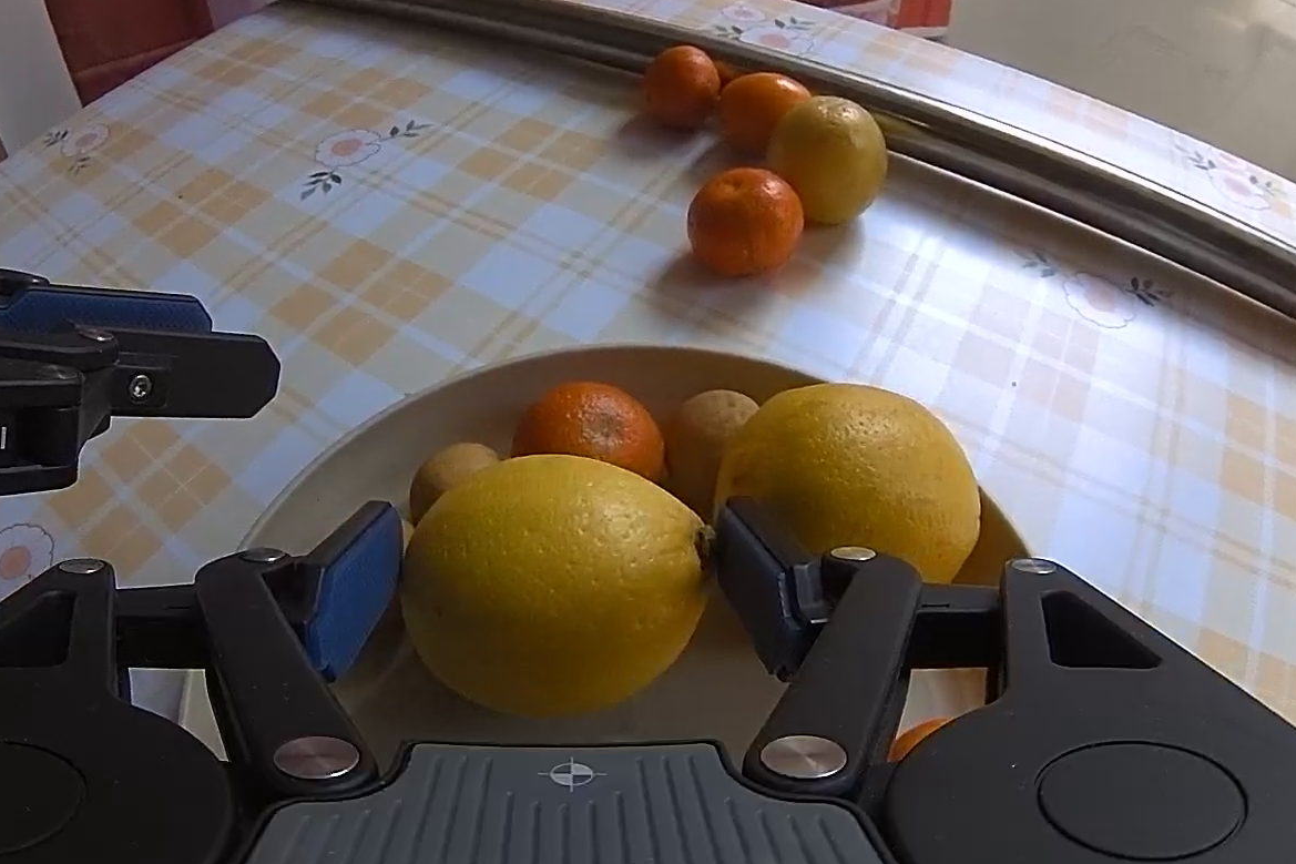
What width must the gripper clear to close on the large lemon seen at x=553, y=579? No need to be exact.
5 centimeters
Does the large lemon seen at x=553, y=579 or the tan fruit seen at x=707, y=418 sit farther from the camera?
the tan fruit
